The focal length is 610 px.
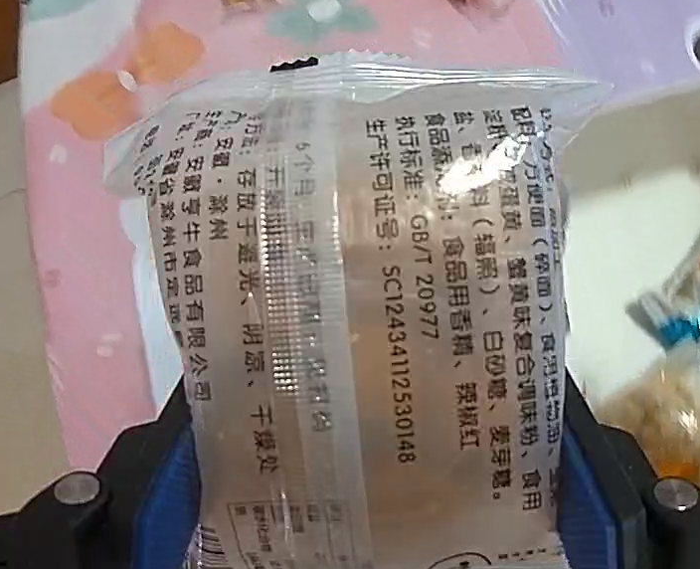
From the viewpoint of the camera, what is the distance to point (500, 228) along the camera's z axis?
3.65 inches

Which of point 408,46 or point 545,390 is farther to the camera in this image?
point 408,46

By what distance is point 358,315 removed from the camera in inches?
3.62

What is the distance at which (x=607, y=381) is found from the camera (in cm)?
29.2

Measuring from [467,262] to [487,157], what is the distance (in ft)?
0.060

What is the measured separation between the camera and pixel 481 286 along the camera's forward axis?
0.092 metres

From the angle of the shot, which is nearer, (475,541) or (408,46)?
(475,541)

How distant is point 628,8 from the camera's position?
1.160ft

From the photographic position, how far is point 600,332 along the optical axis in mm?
299

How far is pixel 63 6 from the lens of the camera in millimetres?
400

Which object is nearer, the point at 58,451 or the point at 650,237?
the point at 650,237

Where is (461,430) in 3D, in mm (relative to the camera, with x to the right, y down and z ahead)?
(17, 23, 92)

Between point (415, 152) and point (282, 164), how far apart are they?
0.021m

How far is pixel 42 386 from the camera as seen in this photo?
1001 mm

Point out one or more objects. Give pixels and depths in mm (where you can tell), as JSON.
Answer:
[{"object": "clear-wrapped round pastry", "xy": [363, 300]}, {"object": "tan snack bag", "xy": [681, 425], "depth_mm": 259}]

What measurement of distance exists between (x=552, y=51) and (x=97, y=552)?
36.9 cm

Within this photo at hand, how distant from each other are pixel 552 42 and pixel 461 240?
317mm

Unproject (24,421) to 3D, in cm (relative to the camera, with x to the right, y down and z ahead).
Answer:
(-59.1, 26.2, 98.6)
